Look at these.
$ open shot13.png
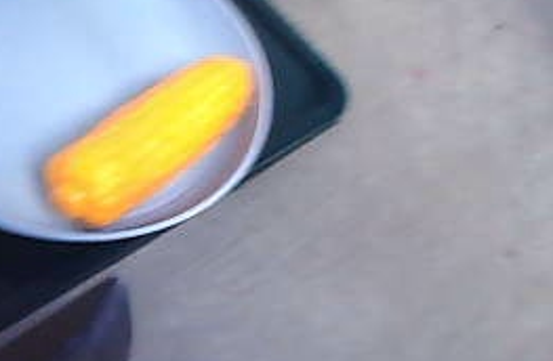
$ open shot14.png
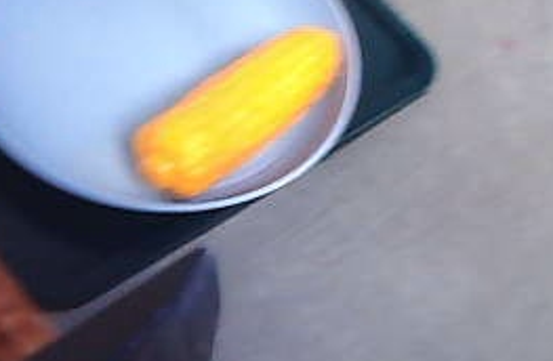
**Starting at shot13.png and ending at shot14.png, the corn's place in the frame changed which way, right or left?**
right

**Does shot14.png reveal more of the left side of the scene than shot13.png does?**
yes

